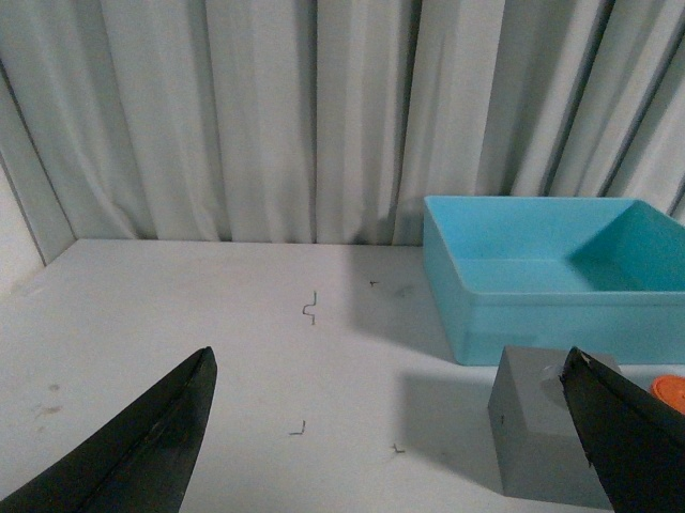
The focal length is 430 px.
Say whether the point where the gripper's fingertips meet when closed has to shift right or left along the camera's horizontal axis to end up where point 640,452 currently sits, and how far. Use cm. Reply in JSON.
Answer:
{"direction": "right", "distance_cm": 4.5}

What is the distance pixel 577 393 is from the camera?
9.4 centimetres

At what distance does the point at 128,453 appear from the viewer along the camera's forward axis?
6.7 centimetres

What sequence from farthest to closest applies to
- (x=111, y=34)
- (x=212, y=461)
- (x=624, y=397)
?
(x=111, y=34)
(x=212, y=461)
(x=624, y=397)

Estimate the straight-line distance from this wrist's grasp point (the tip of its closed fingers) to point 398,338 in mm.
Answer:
402

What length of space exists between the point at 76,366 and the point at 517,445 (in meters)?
0.436

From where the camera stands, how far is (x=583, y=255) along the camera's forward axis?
644mm

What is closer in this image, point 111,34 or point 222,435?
point 222,435

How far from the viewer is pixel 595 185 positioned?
610 millimetres

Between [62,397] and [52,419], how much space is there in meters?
0.027

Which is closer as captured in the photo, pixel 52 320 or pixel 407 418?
pixel 407 418

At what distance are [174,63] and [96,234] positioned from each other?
318 millimetres

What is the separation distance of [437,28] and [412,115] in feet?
0.342

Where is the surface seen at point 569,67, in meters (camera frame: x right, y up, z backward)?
(0.279, 0.239, -0.518)

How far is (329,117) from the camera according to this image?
1.815 feet

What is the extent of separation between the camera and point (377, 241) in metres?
0.680

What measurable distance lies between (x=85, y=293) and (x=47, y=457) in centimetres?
25.2

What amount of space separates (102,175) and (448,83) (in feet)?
1.636

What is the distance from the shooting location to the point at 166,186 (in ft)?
2.024

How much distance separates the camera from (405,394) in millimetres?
423

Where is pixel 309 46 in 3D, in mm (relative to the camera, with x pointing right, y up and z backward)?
(-39, 264, -519)

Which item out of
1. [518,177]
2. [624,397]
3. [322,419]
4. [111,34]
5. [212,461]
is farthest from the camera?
[518,177]

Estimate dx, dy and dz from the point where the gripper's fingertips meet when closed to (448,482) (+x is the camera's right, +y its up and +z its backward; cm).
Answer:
(7.8, -15.7, -24.3)

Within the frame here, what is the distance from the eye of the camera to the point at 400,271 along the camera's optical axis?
0.613 m

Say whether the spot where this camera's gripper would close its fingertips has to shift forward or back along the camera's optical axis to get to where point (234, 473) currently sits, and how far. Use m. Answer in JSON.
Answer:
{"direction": "forward", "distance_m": 0.248}

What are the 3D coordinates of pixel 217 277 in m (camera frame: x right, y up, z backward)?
(-0.173, -0.020, -0.597)

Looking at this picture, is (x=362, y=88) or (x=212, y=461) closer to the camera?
(x=212, y=461)
